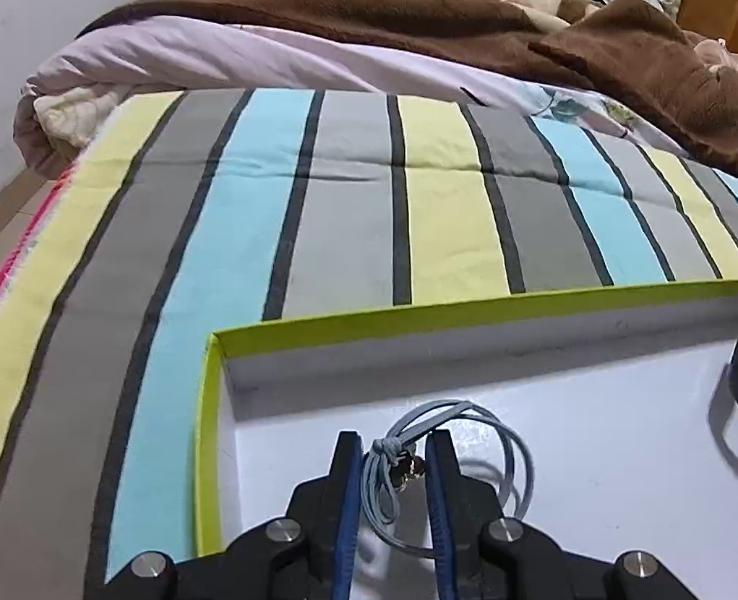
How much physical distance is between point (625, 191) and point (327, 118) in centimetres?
19.9

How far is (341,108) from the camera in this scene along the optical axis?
27.6 centimetres

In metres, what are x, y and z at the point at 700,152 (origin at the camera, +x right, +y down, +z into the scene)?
(0.395, -0.187, 0.405)

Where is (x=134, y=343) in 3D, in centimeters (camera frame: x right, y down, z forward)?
(-9.2, 1.5, 15.7)

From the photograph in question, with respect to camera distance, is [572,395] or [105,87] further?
[105,87]

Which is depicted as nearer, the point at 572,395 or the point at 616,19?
the point at 572,395

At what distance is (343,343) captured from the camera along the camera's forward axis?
0.453 ft

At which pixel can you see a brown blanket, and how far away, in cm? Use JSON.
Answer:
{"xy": [471, 14], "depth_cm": 55.9}

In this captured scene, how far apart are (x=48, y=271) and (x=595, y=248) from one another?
0.278 m

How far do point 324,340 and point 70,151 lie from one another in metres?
0.496

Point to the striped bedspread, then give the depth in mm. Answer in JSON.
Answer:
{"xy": [449, 209], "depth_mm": 219}

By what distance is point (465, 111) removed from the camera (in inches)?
11.38

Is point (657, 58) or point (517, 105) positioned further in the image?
point (657, 58)

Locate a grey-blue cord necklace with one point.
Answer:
(507, 447)

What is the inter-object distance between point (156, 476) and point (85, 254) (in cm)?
12.0

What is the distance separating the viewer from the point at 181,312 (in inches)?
6.60

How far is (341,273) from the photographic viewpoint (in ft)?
0.617

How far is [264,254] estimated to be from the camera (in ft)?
0.627

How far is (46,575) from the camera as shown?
0.095 m

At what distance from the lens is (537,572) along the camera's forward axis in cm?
5.7
